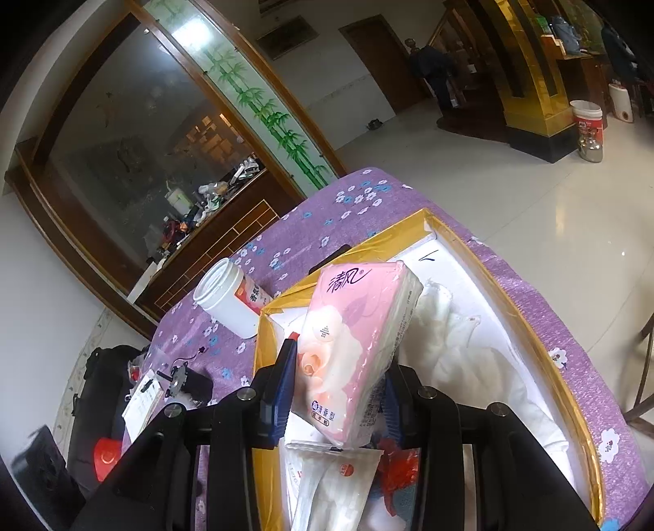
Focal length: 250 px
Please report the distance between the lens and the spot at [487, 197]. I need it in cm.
131.0
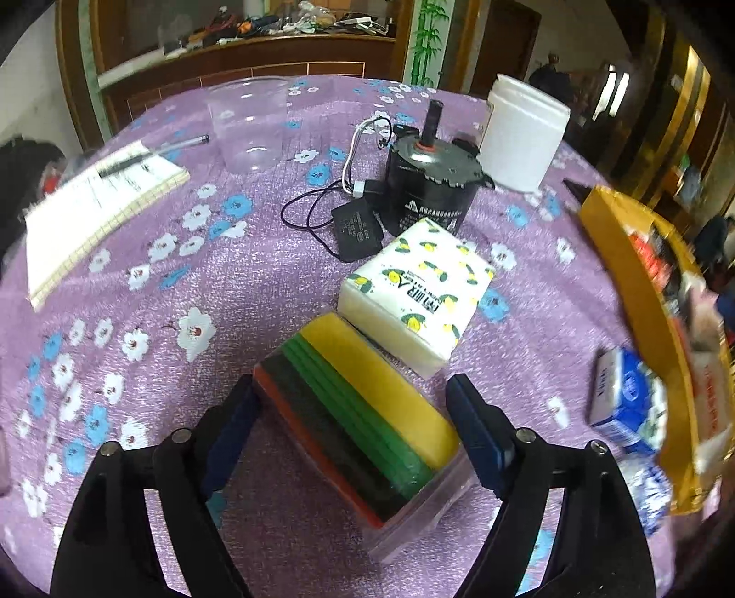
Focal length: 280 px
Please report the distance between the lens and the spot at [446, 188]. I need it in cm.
13.6
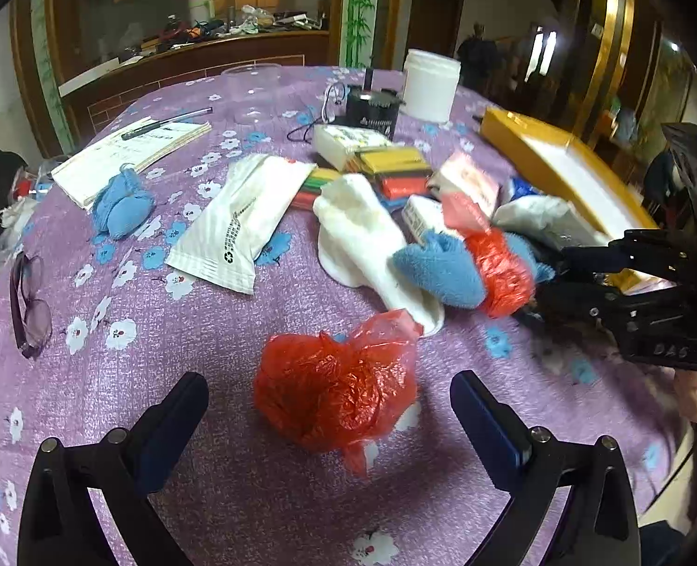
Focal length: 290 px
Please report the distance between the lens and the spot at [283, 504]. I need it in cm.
9.3
